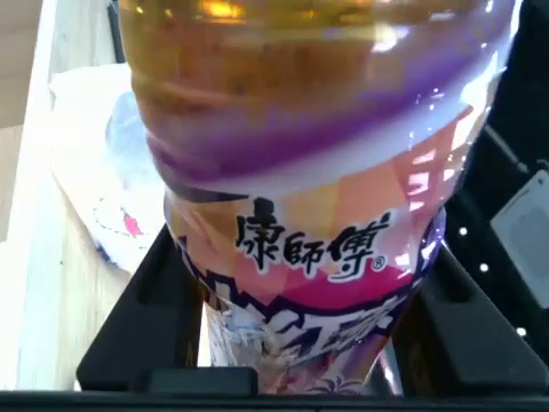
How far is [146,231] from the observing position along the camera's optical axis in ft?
2.052

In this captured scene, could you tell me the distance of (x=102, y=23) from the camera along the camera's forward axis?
839 mm

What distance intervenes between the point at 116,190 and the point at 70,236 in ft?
0.690

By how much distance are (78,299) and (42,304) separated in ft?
0.207

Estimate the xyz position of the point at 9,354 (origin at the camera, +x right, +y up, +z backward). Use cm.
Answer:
(-19.4, -10.9, -26.6)

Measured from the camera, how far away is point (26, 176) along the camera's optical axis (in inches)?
13.57

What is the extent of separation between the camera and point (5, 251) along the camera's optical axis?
0.297 m

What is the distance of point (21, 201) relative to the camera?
32.6cm

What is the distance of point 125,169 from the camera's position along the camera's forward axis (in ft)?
2.080

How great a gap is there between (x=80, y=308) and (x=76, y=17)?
54.1 centimetres

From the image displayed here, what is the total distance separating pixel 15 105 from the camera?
3.327 ft

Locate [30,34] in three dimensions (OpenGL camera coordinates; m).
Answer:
(-0.588, 0.412, -0.877)

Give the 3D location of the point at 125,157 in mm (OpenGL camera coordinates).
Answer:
(-254, 82, -625)

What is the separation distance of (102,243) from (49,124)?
14.6cm

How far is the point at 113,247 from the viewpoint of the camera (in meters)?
0.450

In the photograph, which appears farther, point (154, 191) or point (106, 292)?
point (154, 191)

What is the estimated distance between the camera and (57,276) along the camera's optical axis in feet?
1.151

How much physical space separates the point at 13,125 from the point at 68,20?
627 millimetres

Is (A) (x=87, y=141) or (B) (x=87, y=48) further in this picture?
(B) (x=87, y=48)

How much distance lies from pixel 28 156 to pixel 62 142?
52 millimetres
